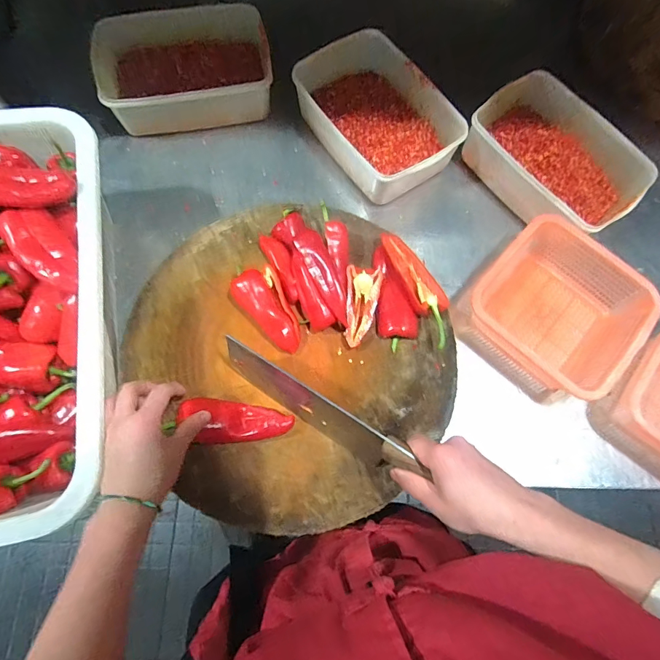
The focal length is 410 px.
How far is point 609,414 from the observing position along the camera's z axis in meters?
0.59

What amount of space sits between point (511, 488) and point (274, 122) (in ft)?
2.23

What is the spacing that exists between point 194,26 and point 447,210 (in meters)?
0.52

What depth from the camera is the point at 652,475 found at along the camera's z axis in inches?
22.14

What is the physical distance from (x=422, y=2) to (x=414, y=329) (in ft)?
2.86

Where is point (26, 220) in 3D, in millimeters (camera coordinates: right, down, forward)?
(-338, -122, 453)

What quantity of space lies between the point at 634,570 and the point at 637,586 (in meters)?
0.01

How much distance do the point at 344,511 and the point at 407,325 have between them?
0.24 meters

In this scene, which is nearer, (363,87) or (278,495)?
(278,495)

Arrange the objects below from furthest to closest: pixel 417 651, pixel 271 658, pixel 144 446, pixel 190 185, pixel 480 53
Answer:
pixel 480 53
pixel 190 185
pixel 144 446
pixel 271 658
pixel 417 651

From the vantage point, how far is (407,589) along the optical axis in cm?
29.8

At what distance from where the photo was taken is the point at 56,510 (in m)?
0.36

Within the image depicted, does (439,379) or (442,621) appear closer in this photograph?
(442,621)

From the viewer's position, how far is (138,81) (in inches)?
27.00

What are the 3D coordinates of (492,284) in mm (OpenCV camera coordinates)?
(235, -66, 591)

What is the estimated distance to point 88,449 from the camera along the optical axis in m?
0.38

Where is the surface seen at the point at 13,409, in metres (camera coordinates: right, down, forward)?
(-0.353, 0.089, 0.454)

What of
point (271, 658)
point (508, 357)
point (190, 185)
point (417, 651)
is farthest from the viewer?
point (190, 185)

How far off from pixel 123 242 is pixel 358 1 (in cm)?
84.1

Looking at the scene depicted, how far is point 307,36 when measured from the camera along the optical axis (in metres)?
1.05

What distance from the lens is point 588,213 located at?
25.95 inches

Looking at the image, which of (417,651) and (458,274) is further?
(458,274)

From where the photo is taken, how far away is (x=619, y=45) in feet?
2.44
